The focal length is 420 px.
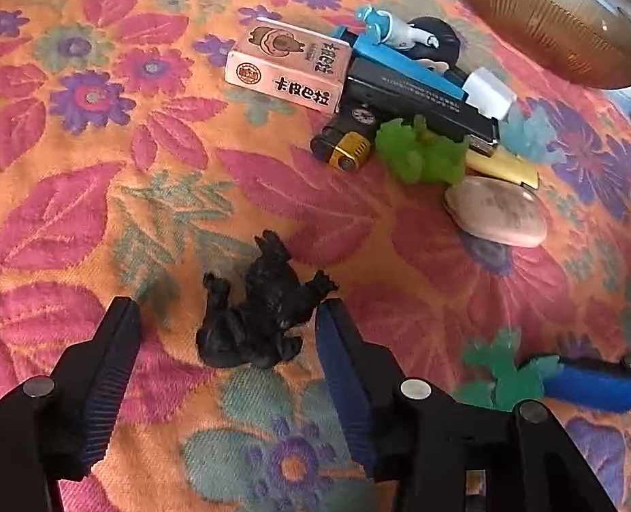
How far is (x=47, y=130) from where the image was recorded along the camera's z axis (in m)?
0.140

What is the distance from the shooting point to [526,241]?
0.176 m

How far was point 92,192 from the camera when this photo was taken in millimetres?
134

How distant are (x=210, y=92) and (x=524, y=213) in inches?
6.23

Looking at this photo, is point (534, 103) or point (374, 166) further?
point (534, 103)

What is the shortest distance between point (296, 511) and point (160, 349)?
0.206ft

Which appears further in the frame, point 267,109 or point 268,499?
point 267,109

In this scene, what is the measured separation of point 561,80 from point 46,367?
1.415 ft

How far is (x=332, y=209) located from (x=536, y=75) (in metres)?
0.274

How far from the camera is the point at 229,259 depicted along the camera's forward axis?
138mm

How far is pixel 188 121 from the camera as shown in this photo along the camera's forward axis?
0.539 ft

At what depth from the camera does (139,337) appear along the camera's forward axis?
0.360ft

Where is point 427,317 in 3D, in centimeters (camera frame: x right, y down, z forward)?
(4.2, 2.3, 14.9)

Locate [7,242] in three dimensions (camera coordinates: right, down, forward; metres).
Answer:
(-0.102, -0.002, 0.113)

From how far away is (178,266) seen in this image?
13.1 cm

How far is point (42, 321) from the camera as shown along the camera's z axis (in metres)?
0.106

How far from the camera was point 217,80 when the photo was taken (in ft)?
0.599

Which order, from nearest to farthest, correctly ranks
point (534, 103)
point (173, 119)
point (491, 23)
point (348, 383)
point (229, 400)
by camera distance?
point (348, 383), point (229, 400), point (173, 119), point (534, 103), point (491, 23)

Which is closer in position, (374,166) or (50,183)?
(50,183)

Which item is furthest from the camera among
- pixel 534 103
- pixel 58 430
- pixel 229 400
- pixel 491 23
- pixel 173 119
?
pixel 491 23

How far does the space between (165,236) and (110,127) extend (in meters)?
0.059

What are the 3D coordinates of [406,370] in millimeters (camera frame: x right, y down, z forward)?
(31, 38, 136)

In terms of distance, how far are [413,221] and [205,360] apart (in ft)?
0.328
